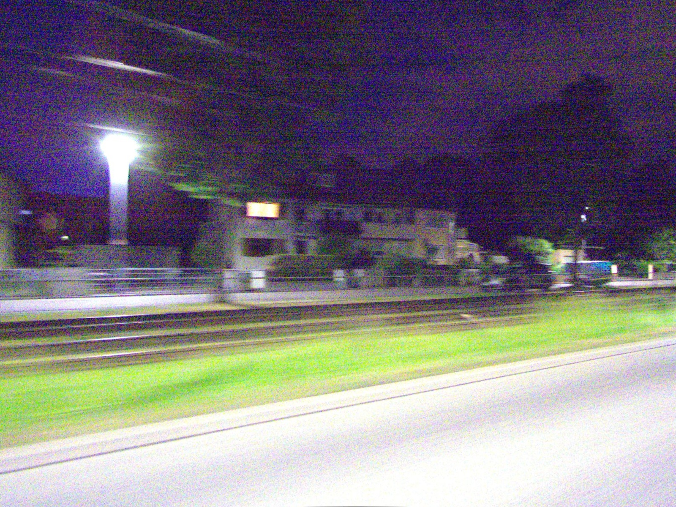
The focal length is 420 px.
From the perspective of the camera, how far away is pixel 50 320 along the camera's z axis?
10082 millimetres

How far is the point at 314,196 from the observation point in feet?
108

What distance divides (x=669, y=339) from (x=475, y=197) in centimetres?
5331

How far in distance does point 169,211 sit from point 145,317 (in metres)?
60.6

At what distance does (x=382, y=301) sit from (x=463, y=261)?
17.2 meters

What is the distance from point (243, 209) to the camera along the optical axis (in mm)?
30013

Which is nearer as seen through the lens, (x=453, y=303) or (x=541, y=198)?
(x=453, y=303)

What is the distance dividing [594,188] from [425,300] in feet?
58.3

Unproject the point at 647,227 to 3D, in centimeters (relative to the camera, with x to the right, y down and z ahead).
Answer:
(3664, -302, 4752)

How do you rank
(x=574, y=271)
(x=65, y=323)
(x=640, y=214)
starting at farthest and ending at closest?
(x=640, y=214)
(x=574, y=271)
(x=65, y=323)

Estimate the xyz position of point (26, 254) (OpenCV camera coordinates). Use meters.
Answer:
(-19.89, 0.09, 27.66)

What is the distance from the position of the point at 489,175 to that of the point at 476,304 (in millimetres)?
43840

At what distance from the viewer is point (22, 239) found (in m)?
27.6

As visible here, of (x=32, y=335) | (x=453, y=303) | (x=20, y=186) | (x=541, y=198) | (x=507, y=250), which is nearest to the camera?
(x=32, y=335)

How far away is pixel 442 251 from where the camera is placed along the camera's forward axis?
37.2m

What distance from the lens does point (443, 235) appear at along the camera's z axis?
37.2m

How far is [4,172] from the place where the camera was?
25147mm

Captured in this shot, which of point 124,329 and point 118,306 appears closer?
point 124,329

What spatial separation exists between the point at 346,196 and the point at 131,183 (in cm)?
4642

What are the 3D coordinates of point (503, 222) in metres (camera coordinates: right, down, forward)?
(23.01, -4.24, 56.84)

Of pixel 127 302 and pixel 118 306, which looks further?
pixel 127 302

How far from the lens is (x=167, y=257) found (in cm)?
3490

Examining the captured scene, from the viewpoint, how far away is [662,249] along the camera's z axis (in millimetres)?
49049
